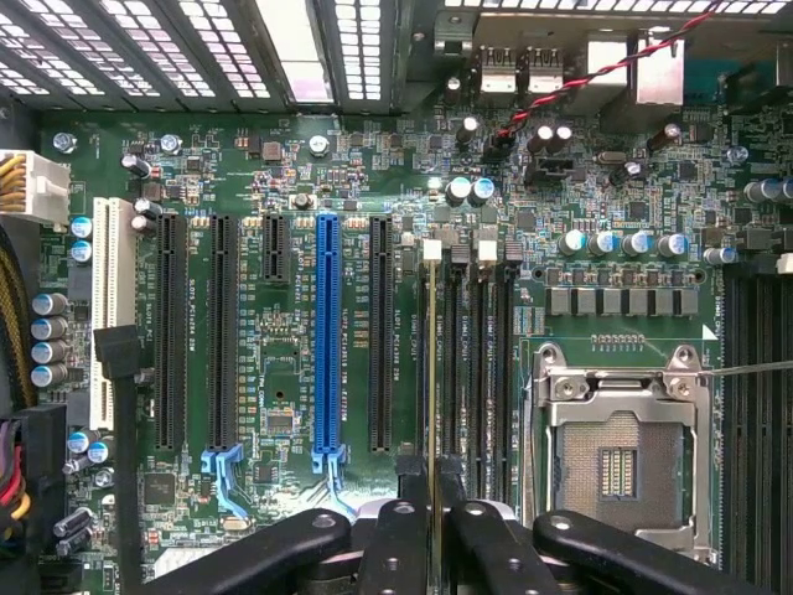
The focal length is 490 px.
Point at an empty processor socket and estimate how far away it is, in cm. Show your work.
Position in the image: (616, 459)
Endpoints: (536, 447), (710, 450)
Size in pixels = sqrt((710 - 536)^2 + (450 - 447)^2) = 174 px
Physical size ≈ 7.1 cm
Depth = focal length * physical size / size in pixels = 490 * 7.1 / 174 = 20.0 cm
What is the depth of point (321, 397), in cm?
18.5
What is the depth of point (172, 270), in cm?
18.7
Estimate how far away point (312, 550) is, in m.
0.092
